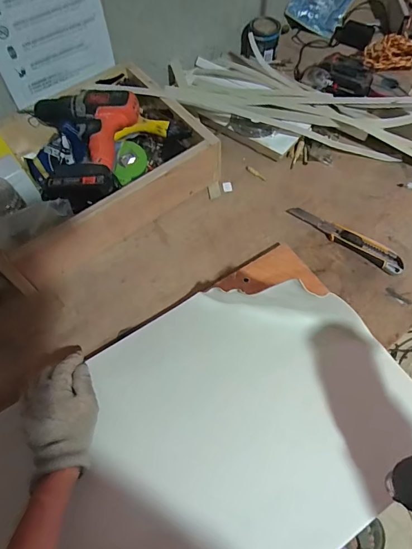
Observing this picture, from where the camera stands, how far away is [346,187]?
0.698 m

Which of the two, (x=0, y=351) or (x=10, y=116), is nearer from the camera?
(x=0, y=351)

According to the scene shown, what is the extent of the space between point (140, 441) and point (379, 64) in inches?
34.32

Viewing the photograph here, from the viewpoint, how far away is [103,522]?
1.441 feet

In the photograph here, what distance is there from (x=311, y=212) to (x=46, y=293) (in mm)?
481

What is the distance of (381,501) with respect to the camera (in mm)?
451

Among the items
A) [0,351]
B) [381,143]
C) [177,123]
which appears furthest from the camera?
[381,143]

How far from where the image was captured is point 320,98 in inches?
29.76

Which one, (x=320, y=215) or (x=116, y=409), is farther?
(x=320, y=215)

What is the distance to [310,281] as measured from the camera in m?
0.596

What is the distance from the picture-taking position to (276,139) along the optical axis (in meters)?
0.735

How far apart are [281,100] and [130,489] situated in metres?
0.726

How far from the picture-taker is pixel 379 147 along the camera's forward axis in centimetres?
73.5

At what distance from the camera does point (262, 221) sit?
2.226ft

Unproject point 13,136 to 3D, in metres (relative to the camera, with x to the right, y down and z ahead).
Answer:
(-0.371, -0.267, 0.722)

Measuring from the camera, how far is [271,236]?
2.182 feet

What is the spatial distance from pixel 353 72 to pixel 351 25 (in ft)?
0.704

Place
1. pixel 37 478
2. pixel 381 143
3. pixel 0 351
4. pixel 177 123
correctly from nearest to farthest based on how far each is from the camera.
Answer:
pixel 37 478 → pixel 0 351 → pixel 177 123 → pixel 381 143

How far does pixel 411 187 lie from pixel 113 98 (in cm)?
55.2

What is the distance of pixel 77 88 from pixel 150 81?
13.8 cm

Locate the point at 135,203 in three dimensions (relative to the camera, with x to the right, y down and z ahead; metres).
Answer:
(-0.117, -0.117, 0.622)

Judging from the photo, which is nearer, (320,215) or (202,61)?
(320,215)

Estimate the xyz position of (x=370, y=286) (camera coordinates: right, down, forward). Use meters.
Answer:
(0.268, 0.020, 0.610)
